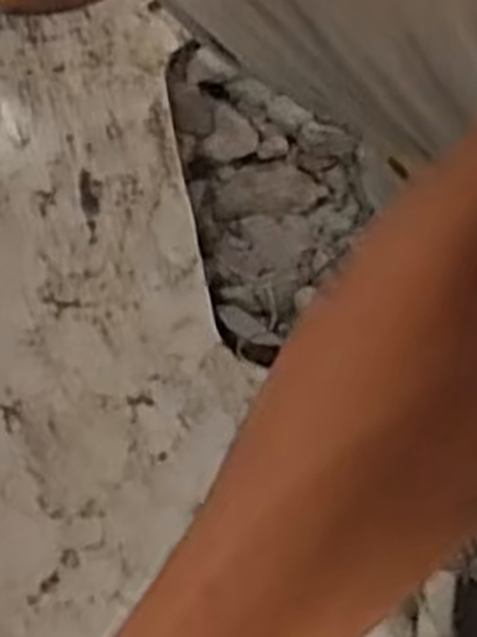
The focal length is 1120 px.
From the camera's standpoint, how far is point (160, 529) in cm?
64.2

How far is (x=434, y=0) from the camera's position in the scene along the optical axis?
0.471 m

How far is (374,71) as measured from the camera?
488mm

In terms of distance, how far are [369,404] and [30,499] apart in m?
0.355

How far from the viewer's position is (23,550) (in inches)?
25.04

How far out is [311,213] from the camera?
2.527ft

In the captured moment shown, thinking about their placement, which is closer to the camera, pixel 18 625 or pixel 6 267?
pixel 18 625

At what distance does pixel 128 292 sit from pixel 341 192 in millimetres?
180

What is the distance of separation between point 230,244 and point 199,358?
0.346ft

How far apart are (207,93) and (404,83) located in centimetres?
31.6

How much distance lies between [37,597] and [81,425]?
0.094 meters

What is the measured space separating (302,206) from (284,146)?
49 mm

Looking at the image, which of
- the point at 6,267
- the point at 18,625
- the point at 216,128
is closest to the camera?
the point at 18,625

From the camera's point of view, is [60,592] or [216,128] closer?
[60,592]

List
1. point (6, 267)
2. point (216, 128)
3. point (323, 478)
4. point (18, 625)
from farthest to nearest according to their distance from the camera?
1. point (216, 128)
2. point (6, 267)
3. point (18, 625)
4. point (323, 478)

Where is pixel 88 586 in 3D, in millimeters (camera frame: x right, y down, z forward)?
(-79, 141, 630)

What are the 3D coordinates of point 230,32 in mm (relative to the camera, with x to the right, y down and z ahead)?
(-4, -129, 493)

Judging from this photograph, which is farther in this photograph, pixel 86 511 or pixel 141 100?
pixel 141 100

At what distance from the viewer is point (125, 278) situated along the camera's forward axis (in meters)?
0.698

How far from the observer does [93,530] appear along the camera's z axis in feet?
2.105

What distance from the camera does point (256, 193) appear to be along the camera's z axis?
77.3 cm

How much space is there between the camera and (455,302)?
0.334 meters

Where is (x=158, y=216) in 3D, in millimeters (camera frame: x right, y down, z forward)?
(-51, -65, 717)
